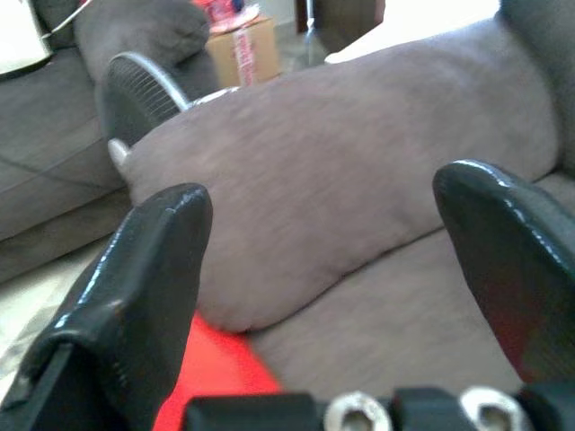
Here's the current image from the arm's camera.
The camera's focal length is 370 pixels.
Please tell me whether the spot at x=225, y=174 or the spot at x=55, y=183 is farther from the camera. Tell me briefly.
The spot at x=55, y=183 is further away.
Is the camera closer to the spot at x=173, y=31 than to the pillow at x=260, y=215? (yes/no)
no
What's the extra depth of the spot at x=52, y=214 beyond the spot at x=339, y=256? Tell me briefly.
The gap is 18.1 inches.
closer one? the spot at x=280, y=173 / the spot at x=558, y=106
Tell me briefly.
Should be the spot at x=280, y=173.
